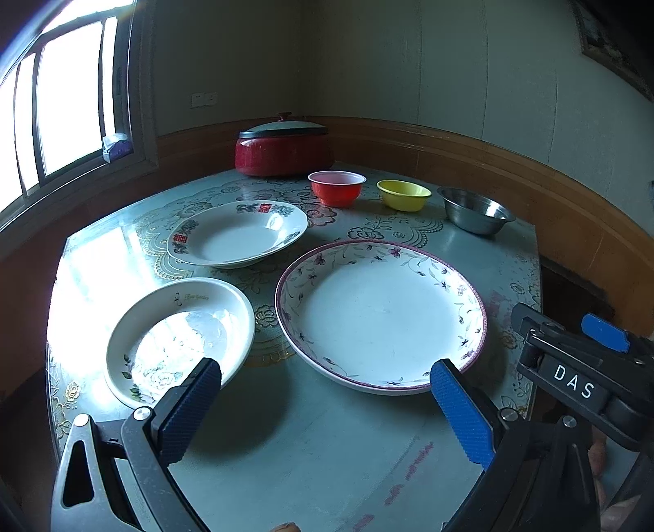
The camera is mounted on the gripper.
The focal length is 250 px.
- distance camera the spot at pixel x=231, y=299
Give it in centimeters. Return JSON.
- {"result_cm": 22.6}
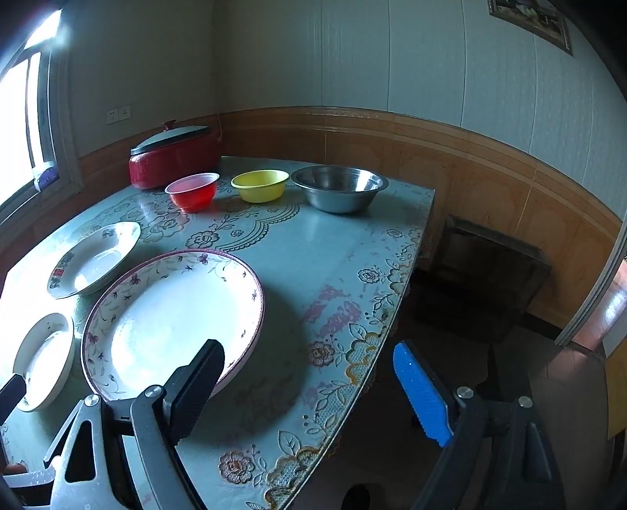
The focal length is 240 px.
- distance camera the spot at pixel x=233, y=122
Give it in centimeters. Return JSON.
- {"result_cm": 147.7}
